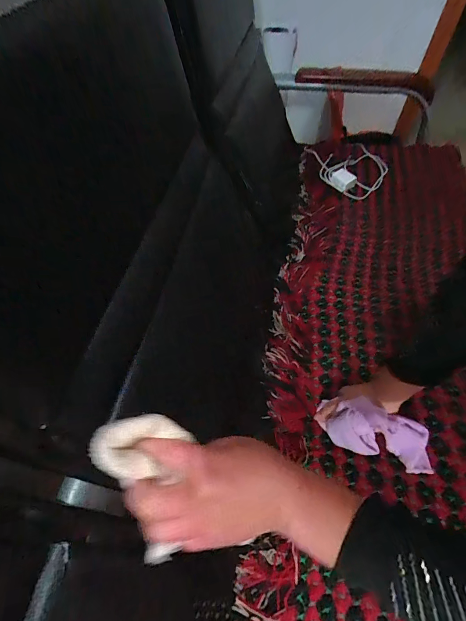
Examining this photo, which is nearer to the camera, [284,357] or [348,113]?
[284,357]

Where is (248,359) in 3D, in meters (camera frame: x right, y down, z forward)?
(0.032, 0.101, 0.676)

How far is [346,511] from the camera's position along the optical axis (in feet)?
0.835

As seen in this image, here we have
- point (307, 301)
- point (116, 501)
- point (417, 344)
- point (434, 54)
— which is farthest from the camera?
point (434, 54)

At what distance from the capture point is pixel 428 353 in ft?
1.387

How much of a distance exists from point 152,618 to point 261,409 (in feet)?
1.025

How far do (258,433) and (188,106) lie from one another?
65.9 cm

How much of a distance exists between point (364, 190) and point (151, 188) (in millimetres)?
600

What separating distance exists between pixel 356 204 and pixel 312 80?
0.373 m

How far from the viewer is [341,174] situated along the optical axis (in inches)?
35.94

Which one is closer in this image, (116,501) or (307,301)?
(116,501)

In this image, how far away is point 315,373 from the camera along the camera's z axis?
621mm

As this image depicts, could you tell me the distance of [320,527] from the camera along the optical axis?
260mm

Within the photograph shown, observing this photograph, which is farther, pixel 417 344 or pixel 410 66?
pixel 410 66

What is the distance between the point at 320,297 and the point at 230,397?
29.6 cm

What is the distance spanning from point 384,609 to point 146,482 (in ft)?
1.269

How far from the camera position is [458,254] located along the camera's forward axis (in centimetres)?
73.4

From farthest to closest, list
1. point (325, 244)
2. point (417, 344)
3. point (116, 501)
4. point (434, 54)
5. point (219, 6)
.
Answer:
point (434, 54) > point (325, 244) > point (219, 6) > point (417, 344) > point (116, 501)

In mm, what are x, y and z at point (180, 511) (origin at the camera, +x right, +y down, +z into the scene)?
(-42, 158, 259)

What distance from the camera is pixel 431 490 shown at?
49.7cm

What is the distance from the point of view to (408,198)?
34.43 inches

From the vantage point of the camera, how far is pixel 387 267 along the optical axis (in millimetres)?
766

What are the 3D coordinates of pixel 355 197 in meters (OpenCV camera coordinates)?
(0.333, -0.308, 0.892)
